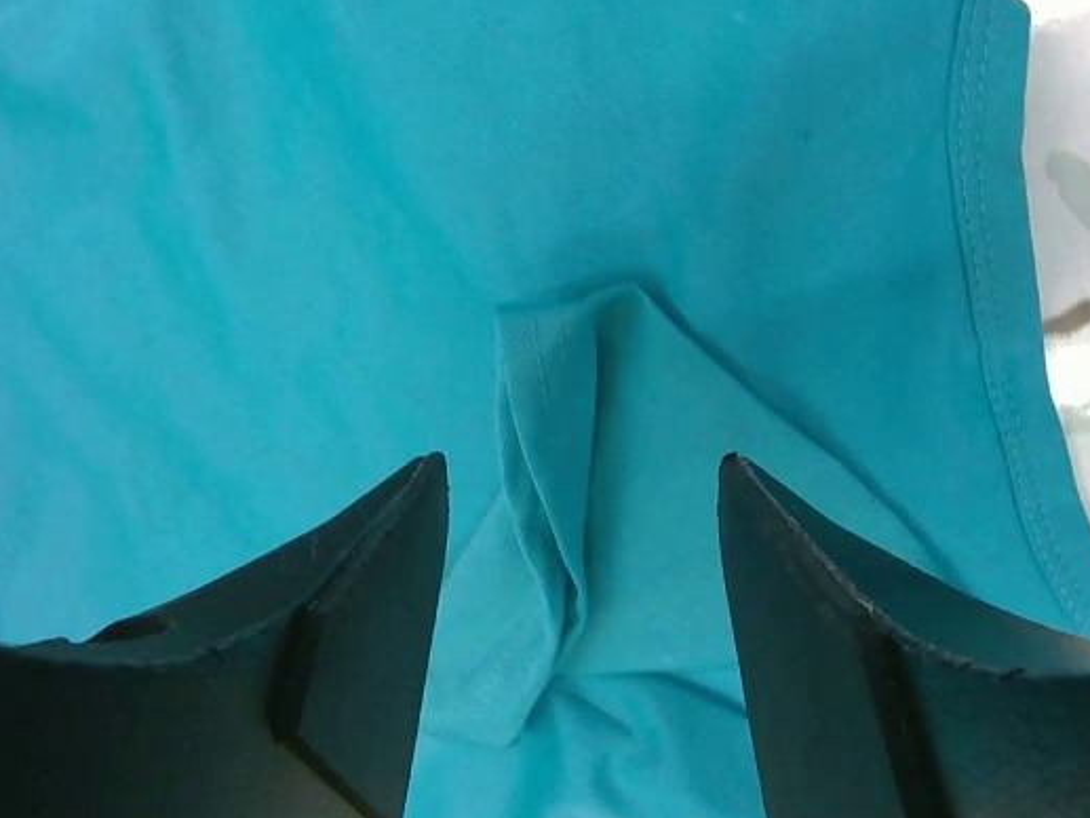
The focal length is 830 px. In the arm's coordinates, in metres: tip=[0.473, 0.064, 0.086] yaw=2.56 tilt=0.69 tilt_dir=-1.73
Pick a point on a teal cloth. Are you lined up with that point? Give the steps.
Teal cloth: pixel (593, 176)
Spot straight below the gripper: (665, 386)
Offset right in the picture ≈ -0.019 m
Offset up in the picture ≈ 0.051 m
Picture right, in the arm's axes = (cos(yaw), sin(yaw)) = (cos(2.56), sin(2.56)) = (-0.836, 0.549)
Picture up, in the arm's axes = (-sin(yaw), cos(yaw)) = (-0.549, -0.836)
Move = offset right × picture right + offset up × picture up = -0.019 × (-0.836, 0.549) + 0.051 × (-0.549, -0.836) = (-0.012, -0.053) m
New position = tip + move = (0.473, 0.064) + (-0.012, -0.053) = (0.461, 0.011) m
Length of the move = √((-0.012)² + (-0.053)²) = 0.054 m
Lined up (within 0.02 m)? 0.054 ≥ 0.02, so no
